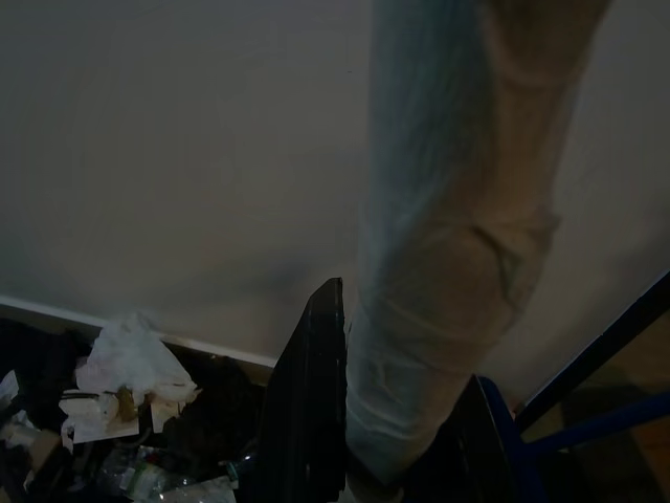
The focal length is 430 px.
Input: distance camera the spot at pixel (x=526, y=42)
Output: around 2.6 inches
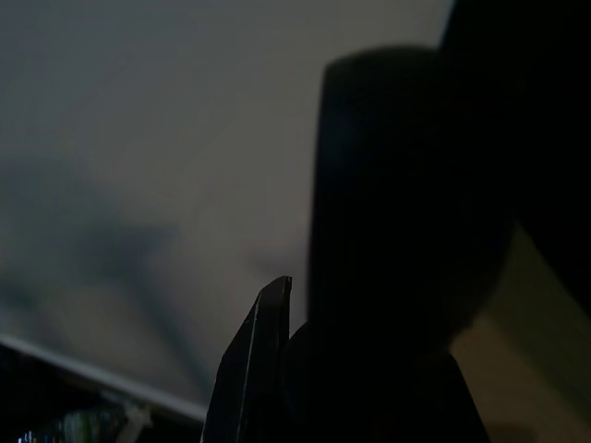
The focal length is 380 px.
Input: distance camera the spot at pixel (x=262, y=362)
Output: around 2.9 inches
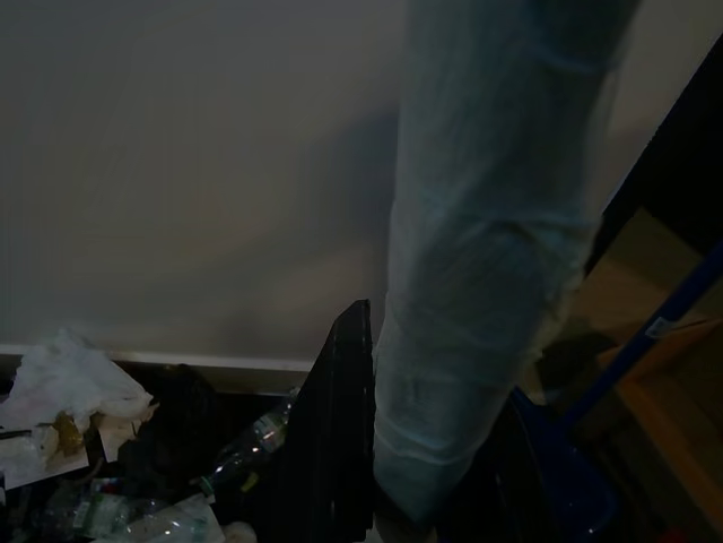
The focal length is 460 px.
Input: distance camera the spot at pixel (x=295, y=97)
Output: around 15.0 inches
